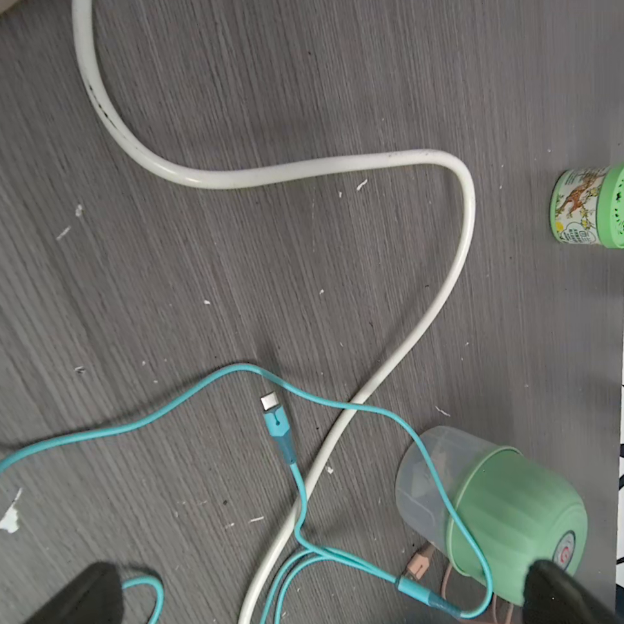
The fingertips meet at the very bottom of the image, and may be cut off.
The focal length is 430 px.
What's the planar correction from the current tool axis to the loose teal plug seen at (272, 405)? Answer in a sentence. Move 2.1 centimeters to the left and 3.4 centimeters down.
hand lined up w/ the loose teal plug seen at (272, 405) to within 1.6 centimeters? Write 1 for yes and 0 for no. 0
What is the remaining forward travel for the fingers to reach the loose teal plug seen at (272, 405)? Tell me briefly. About 11.5 centimeters.
